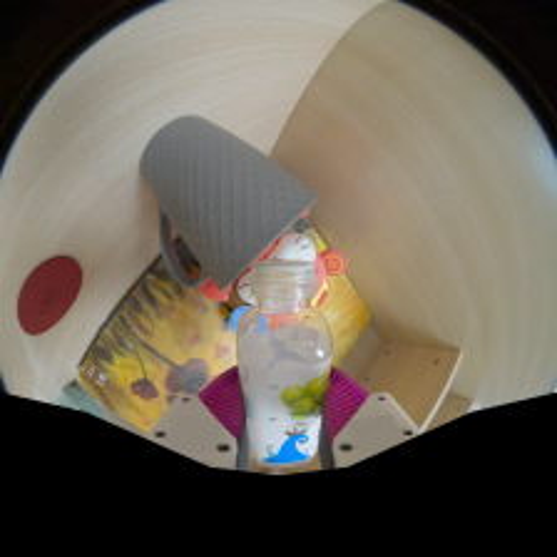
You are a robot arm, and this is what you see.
Let me know the depth of pixel (x=140, y=135).
Approximately 0.089m
Who's farther from the camera here, pixel (x=386, y=195) or pixel (x=239, y=257)?
Pixel (x=386, y=195)
Camera distance of pixel (x=349, y=197)?
Approximately 0.278m
